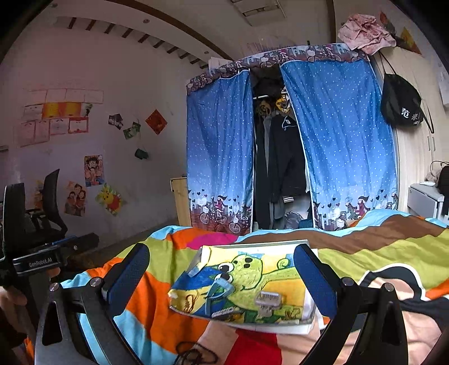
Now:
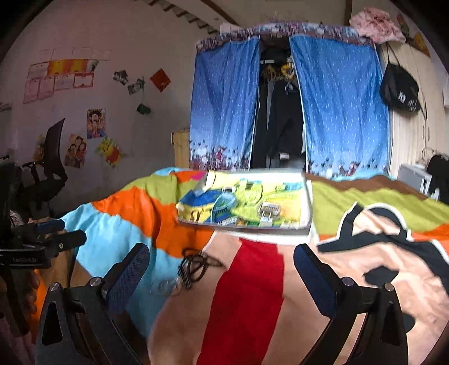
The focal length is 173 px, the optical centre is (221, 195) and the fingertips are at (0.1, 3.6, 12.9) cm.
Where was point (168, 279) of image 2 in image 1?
out of view
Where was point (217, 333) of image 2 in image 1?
out of view
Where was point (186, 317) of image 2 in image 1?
out of view
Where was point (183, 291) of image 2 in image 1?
out of view
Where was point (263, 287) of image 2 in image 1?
out of view
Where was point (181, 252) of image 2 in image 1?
[175, 348]
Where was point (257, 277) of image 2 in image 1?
out of view
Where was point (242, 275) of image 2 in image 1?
out of view
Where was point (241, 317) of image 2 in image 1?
out of view
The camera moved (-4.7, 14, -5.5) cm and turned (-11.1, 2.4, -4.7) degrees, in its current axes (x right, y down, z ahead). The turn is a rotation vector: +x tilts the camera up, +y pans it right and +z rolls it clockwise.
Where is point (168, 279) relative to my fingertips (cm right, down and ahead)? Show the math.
Same point in image 1: out of view, so can't triangulate
Depth: about 29.8 cm
Right of the camera: about -10.4 cm
Down from the camera: about 16.3 cm
From the fingertips = (right, down, depth) - fingertips = (-10.4, 16.3, 29.8) - (0.1, 3.6, 12.9) = (-10.5, 12.7, 16.9) cm
Would closing now pinch that exact spot? no
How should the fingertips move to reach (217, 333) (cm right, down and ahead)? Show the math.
Same point in image 1: out of view, so can't triangulate
Depth: about 19.4 cm
Right of the camera: about -0.6 cm
Down from the camera: about 20.3 cm
From the fingertips = (right, down, depth) - fingertips = (-0.6, 20.3, 19.4) - (0.1, 3.6, 12.9) = (-0.7, 16.7, 6.5) cm
Would closing now pinch that exact spot? no
